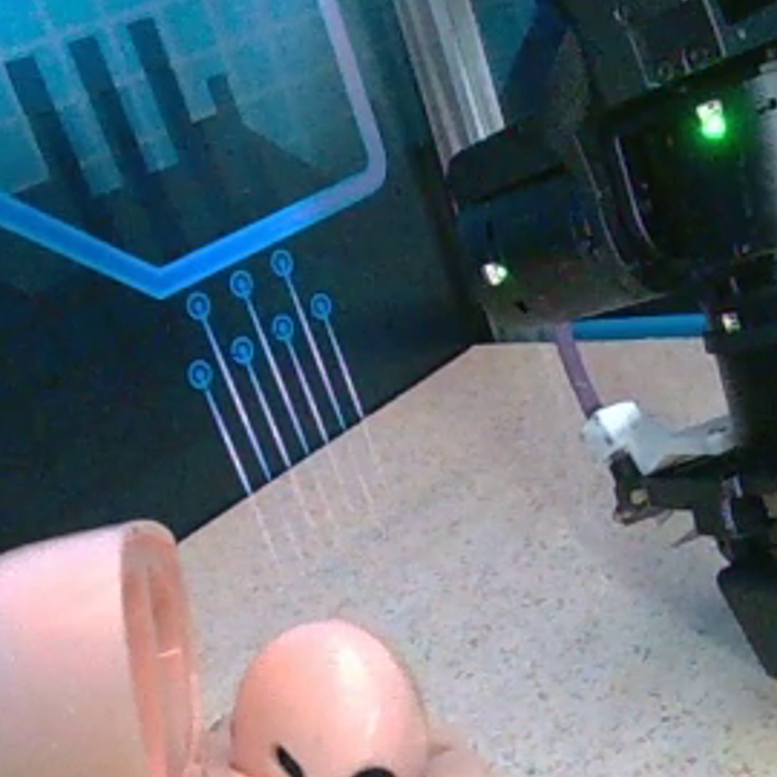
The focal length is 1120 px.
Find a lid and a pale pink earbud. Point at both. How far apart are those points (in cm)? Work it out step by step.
Lid: at (61, 651), depth ≈ 6.4 cm
Pale pink earbud: at (329, 723), depth ≈ 6.7 cm
Difference across the image ≈ 1.6 cm
Depth difference = 6.7 - 6.4 = 0.3 cm
Straight-line distance = sqrt(difference across the image^2 + depth difference^2) = sqrt(1.6^2 + 0.3^2) = 1.6 cm
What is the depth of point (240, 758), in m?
0.070
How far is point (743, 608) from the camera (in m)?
0.344
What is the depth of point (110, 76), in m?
0.665
